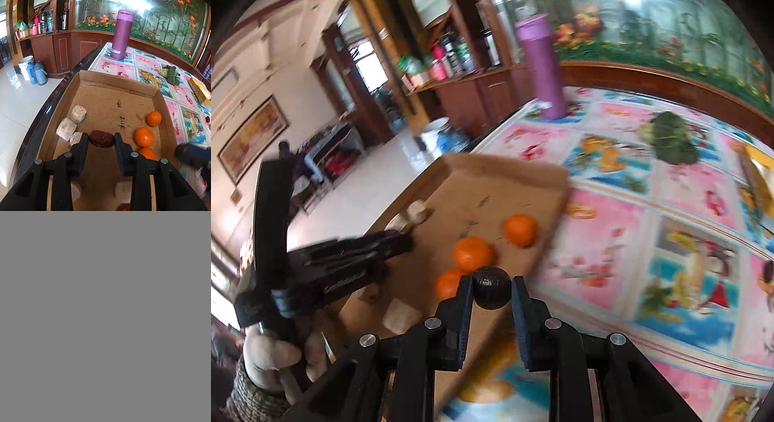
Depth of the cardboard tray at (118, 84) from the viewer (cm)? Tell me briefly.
Approximately 23.4 cm.
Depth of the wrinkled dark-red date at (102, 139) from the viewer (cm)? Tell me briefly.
Approximately 11.0 cm.
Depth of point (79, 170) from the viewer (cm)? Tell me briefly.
Approximately 6.3 cm.
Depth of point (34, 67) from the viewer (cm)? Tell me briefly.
Approximately 106.2 cm.
